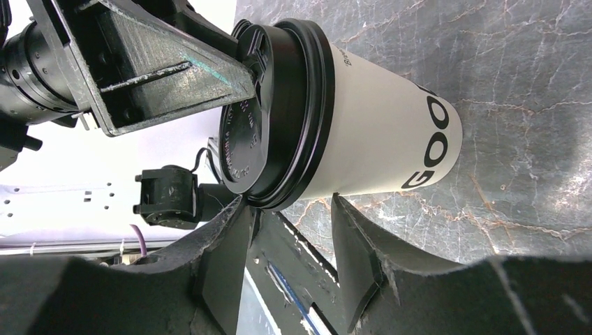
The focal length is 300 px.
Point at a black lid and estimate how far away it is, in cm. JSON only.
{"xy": [274, 125], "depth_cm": 11.4}
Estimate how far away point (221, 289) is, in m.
0.088
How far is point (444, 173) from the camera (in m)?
0.177
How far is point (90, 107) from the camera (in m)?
0.163
